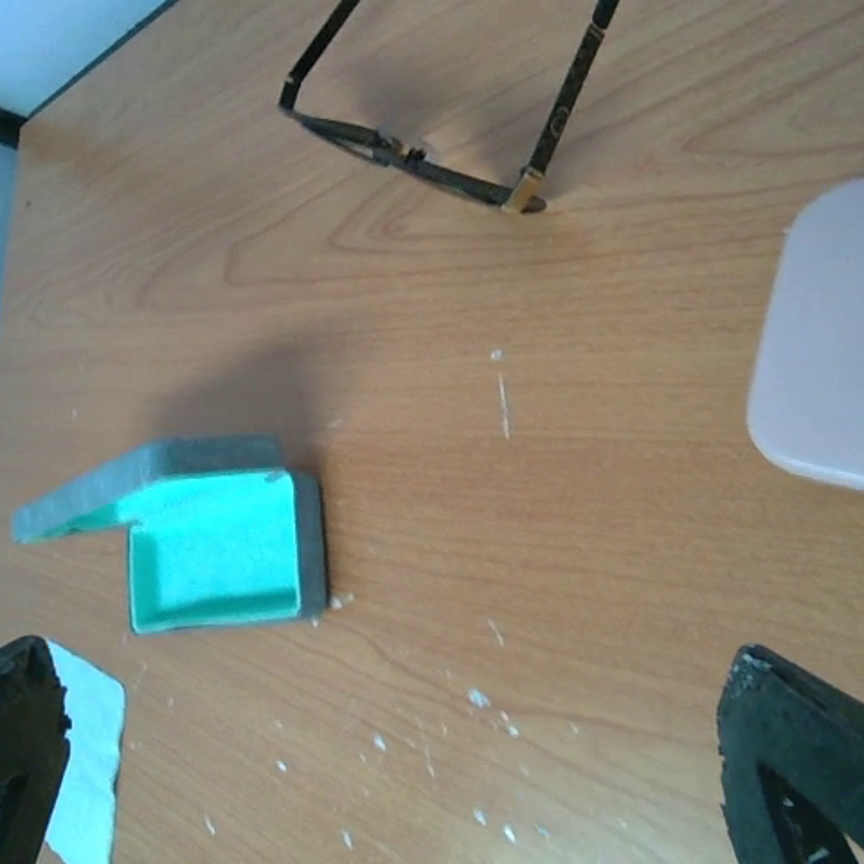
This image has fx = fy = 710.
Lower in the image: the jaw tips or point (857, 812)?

point (857, 812)

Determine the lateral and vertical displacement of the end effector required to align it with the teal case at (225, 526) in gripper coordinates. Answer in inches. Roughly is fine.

left: 3, down: 6

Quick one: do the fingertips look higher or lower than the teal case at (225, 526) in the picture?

lower

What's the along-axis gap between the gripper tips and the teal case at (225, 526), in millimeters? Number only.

235

